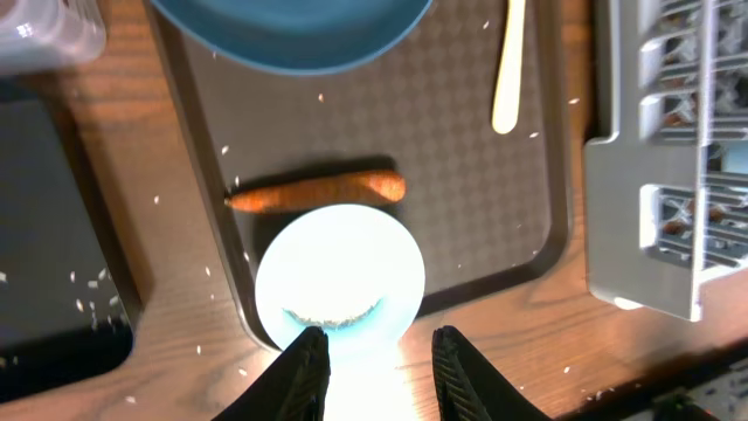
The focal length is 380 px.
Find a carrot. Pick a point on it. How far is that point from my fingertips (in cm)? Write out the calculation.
Where the fingertips would meet: pixel (372, 345), depth ≈ 9.5 cm
Carrot: pixel (367, 187), depth ≈ 28.0 cm
Forward = object depth − fingertip depth = 28.0 − 9.5 = 18.5 cm
Right of the fingertips ≈ -0.6 cm
Down from the fingertips ≈ -5.1 cm
Straight-line distance = √(forward² + right² + down²) = √(18.5² + (-0.6)² + (-5.1)²) = 19.2 cm
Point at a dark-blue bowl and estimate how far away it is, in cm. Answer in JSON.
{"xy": [292, 36], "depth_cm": 26.0}
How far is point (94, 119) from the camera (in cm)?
24.8
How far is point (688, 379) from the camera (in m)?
0.44
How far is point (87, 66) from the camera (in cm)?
24.2
